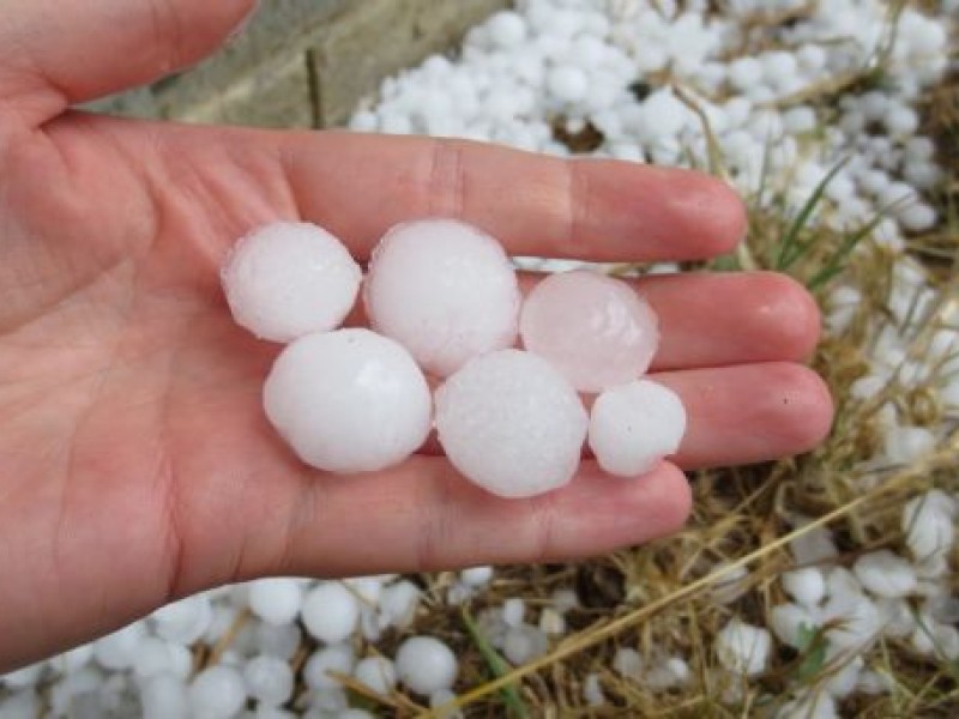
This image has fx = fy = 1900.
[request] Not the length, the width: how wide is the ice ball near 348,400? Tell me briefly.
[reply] The width across the ice ball near 348,400 works out to 2.5 centimetres.
